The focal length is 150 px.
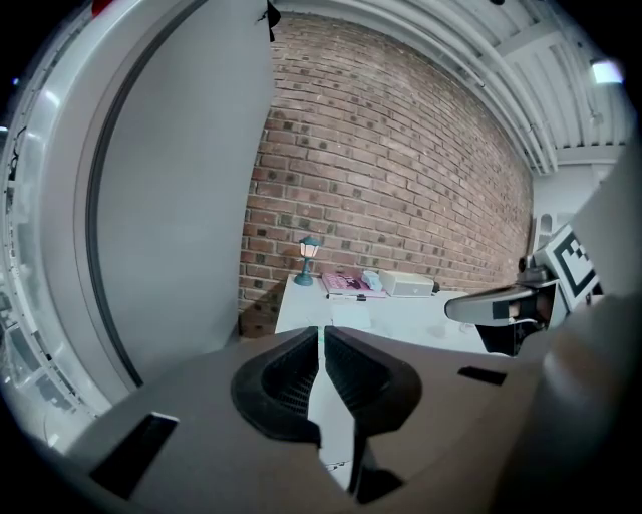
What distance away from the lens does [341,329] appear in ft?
0.318

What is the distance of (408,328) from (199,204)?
587mm

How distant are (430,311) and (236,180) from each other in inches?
31.64

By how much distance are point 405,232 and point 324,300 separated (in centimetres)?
54.6

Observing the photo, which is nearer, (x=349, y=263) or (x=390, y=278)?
(x=390, y=278)

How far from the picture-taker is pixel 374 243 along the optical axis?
27.12 inches

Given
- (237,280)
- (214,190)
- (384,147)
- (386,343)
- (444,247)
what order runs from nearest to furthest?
(386,343) → (214,190) → (237,280) → (384,147) → (444,247)

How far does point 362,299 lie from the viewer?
51.2 centimetres

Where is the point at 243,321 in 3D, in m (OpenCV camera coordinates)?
(-0.381, 0.331, 0.673)

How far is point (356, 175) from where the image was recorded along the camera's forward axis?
0.612 meters

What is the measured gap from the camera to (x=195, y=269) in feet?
0.845

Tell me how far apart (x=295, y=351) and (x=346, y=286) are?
1.625 ft

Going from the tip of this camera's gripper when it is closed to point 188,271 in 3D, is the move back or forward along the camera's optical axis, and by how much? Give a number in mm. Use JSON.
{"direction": "forward", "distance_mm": 123}

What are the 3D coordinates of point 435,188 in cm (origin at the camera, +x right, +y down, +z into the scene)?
(64.4, -37.4, 68.2)

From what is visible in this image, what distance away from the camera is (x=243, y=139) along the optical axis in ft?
1.111

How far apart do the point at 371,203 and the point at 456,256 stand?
0.727m

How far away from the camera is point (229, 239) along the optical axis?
0.417 m

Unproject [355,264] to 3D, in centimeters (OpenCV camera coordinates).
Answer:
(16.7, 4.3, 69.6)

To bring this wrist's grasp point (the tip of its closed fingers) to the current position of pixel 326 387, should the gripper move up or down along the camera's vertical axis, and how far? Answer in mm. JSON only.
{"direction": "down", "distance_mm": 148}

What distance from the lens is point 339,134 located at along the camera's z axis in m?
0.562

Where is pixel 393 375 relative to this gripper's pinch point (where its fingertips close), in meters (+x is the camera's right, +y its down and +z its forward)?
(0.020, -0.008, -0.066)

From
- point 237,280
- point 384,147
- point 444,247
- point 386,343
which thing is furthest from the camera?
point 444,247

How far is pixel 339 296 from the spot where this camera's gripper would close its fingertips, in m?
0.405

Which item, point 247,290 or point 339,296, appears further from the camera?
point 247,290

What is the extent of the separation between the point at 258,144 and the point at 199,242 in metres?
0.433

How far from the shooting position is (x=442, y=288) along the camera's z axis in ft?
2.724
